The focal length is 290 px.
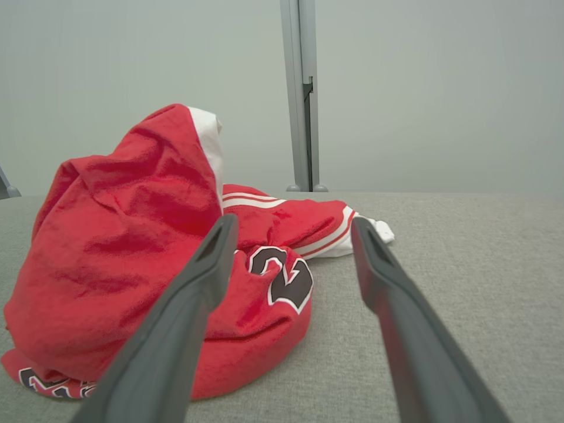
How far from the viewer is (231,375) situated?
176 millimetres

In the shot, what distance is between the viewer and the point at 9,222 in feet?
1.43

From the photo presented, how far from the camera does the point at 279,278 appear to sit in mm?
206

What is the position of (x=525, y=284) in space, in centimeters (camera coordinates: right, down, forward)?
(20.6, 6.2, 22.8)

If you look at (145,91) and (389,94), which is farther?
(145,91)

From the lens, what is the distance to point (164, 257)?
0.626 feet

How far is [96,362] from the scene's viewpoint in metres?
0.17

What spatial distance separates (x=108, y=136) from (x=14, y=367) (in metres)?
0.72

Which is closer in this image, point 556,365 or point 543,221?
point 556,365

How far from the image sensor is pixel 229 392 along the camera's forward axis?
180mm

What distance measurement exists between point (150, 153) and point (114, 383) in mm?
170

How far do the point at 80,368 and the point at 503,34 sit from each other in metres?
0.75

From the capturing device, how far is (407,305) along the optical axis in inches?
2.71

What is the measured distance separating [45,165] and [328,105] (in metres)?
0.85

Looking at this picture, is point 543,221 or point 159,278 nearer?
point 159,278

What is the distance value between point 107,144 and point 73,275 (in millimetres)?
742

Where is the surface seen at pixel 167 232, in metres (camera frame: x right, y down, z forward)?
(-0.077, 0.014, 0.198)

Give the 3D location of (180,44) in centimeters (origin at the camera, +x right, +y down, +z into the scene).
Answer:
(-22.1, -36.2, 62.6)

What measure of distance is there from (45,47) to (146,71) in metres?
0.27

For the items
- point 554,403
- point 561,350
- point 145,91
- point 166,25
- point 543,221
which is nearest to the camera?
point 554,403

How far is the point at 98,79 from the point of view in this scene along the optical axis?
2.309 ft

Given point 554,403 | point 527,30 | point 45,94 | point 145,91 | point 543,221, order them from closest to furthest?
point 554,403, point 543,221, point 527,30, point 145,91, point 45,94

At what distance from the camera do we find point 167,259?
7.49 inches
